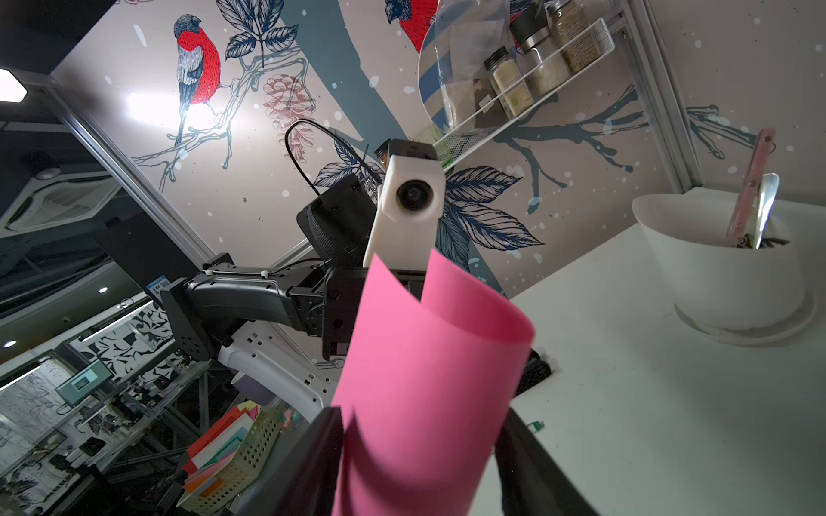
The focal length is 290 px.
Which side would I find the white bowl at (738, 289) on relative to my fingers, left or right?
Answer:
I'm going with right.
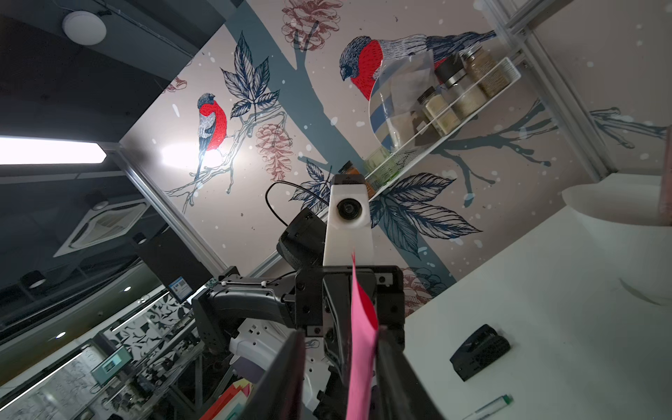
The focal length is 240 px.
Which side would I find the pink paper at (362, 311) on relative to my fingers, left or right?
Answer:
I'm going with right.
